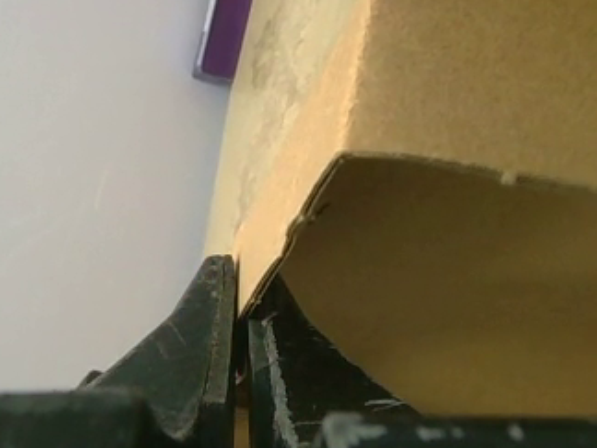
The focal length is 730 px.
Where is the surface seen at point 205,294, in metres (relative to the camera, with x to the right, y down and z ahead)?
(-0.015, 0.011, 0.119)

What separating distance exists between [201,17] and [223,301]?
0.782 meters

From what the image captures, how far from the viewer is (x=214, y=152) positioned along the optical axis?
836mm

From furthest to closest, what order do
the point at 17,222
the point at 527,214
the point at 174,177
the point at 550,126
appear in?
the point at 174,177 > the point at 17,222 > the point at 527,214 > the point at 550,126

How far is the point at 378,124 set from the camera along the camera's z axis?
0.277 ft

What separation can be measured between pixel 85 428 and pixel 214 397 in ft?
0.156

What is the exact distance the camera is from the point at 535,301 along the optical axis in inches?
6.42

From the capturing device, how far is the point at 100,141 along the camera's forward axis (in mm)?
788

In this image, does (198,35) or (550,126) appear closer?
(550,126)

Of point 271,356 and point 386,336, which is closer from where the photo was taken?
point 271,356

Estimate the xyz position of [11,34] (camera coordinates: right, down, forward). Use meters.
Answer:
(-0.314, -0.208, 0.763)

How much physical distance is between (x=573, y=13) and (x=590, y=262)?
0.068 m

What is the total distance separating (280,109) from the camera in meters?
0.620

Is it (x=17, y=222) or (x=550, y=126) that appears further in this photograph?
(x=17, y=222)

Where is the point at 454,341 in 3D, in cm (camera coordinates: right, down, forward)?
(3.7, 2.8, 17.7)

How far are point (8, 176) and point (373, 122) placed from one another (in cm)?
73.7

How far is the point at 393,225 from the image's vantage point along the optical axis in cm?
13.8

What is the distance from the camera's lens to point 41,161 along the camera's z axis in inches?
30.04

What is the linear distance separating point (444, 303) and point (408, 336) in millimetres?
15

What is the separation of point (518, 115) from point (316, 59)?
1.602ft

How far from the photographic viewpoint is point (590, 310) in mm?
167

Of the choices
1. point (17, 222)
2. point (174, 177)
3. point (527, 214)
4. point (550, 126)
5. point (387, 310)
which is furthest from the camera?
point (174, 177)

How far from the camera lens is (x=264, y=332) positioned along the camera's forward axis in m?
0.102
